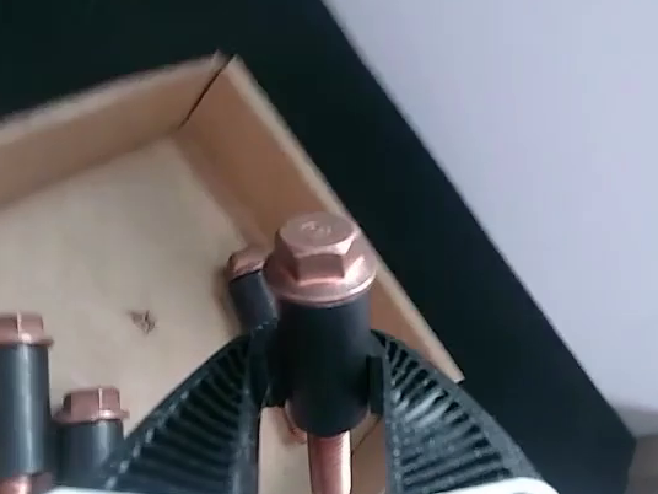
**Find the depth of pixel column 656, row 261.
a. 7.4 inches b. 24.9 inches c. 16.6 inches d. 11.1 inches**
d

**Need the closer of pixel column 526, row 3 and the copper bolt at pixel column 321, row 258 to the camera.
a. pixel column 526, row 3 b. the copper bolt at pixel column 321, row 258**
b

**The black sleeve at pixel column 323, row 366 is how far from the camera?
a. 2.6 inches b. 4.6 inches**
b

